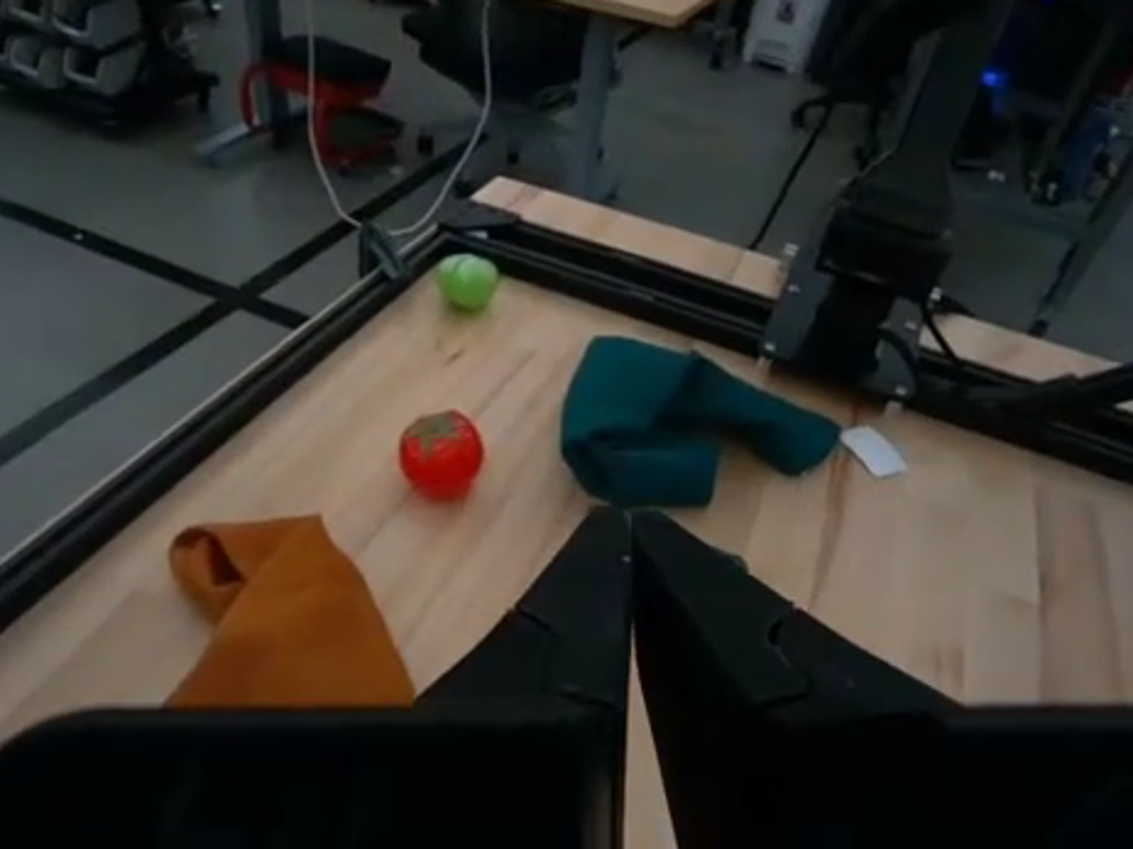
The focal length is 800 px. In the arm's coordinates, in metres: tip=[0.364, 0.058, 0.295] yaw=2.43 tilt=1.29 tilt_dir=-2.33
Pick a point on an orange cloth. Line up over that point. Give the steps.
Orange cloth: at (282, 627)
Where the gripper would land: below the image
Offset right in the image ≈ -0.107 m
Offset up in the image ≈ 0.170 m
Image right, in the arm's axes = (cos(yaw), sin(yaw)) = (cos(2.43), sin(2.43)) = (-0.757, 0.653)
Image up, in the arm's axes = (-sin(yaw), cos(yaw)) = (-0.653, -0.757)
Move = offset right × image right + offset up × image up = -0.107 × (-0.757, 0.653) + 0.170 × (-0.653, -0.757) = (-0.030, -0.199) m
Goal = tip + move = (0.364, 0.058) + (-0.030, -0.199) = (0.334, -0.141) m
Distance to move = √((-0.030)² + (-0.199)²) = 0.201 m
Lined up before the move (within 0.02 m)? 0.201 ≥ 0.02, so no
